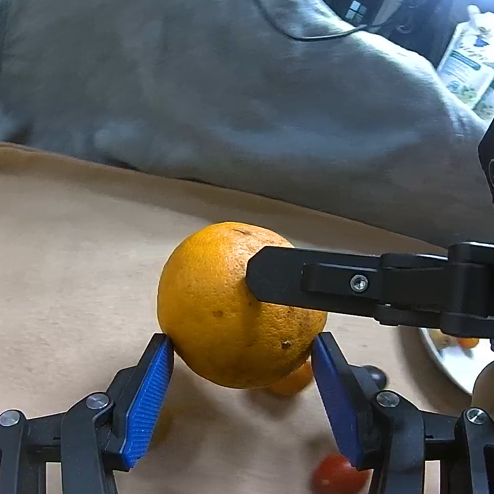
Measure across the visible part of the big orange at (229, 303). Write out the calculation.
Physical size ≈ 6.8 cm
Edges: (157, 291), (326, 321)
Size in the image = √((326 − 157)² + (321 − 291)²) = 172 px
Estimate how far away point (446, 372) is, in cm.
21.3
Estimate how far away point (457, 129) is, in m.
0.239
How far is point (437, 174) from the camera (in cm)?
27.4
